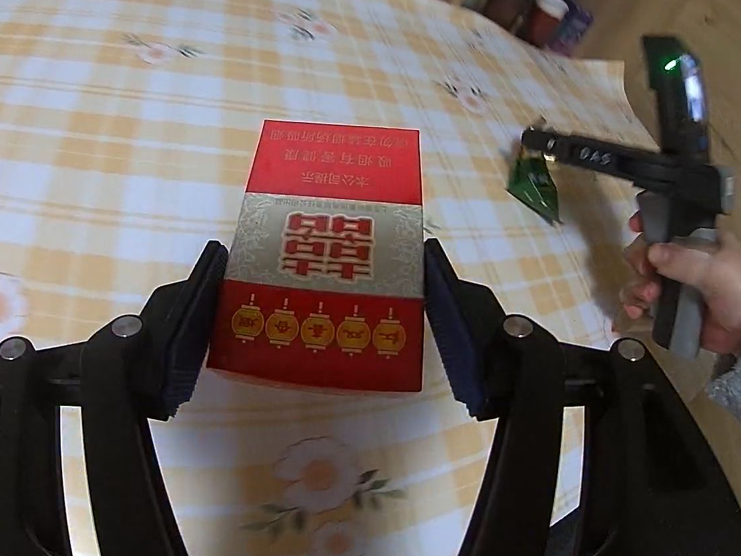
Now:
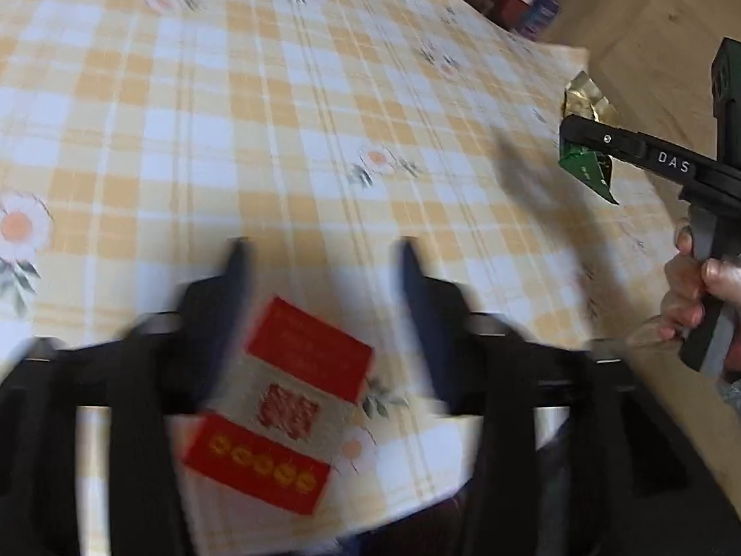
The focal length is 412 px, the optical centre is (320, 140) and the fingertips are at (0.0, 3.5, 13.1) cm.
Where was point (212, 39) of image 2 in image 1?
[207, 90]
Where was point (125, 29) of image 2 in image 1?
[113, 84]
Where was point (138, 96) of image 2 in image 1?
[123, 158]
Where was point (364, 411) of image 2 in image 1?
[354, 504]
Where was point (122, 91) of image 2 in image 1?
[106, 154]
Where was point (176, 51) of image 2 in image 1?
[166, 106]
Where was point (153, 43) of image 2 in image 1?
[143, 98]
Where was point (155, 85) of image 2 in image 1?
[142, 146]
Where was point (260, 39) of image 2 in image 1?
[260, 85]
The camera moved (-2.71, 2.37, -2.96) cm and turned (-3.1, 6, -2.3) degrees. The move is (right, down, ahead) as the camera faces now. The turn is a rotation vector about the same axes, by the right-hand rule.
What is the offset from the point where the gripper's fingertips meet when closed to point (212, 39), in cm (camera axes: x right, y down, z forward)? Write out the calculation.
Match in image 1: (207, 90)
Lens distortion: small
Without the rotation = (207, 90) rotated by (3.1, -6, 2.3) degrees = (161, 59)
Disparity in x = 161 - 212 = -51 px
Pixels from centre = 161 - 320 = -159 px
Depth = (focal length · move right - pixels from centre · move ahead) / disparity = (412 · (-2.71) - (-159) · (-2.96)) / (-51) = (-1116.52 - 470.64) / (-51) = -1587.16 / (-51) = 31.1 cm
Right of the camera ≈ -8.5 cm
Down from the camera ≈ -8.0 cm
From the fingertips = (right, down, depth) - fingertips = (-8.5, -8.0, 31.1) - (0.0, 3.5, 13.1) = (-8.5, -11.5, 18.0) cm
Between the fingers? no
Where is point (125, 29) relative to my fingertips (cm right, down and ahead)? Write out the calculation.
Match in image 1: (113, 84)
Lens distortion: significant, but it mostly cancels in the depth
Without the rotation = (113, 84) rotated by (3.1, -6, 2.3) degrees = (56, 47)
Disparity in x = 56 - 125 = -69 px
Pixels from centre = 56 - 320 = -264 px
Depth = (focal length · move right - pixels from centre · move ahead) / disparity = (412 · (-2.71) - (-264) · (-2.96)) / (-69) = (-1116.52 - 781.44) / (-69) = -1897.96 / (-69) = 27.5 cm
Right of the camera ≈ -14.6 cm
Down from the camera ≈ -8.3 cm
From the fingertips = (right, down, depth) - fingertips = (-14.6, -8.3, 27.5) - (0.0, 3.5, 13.1) = (-14.6, -11.8, 14.4) cm
Between the fingers? no
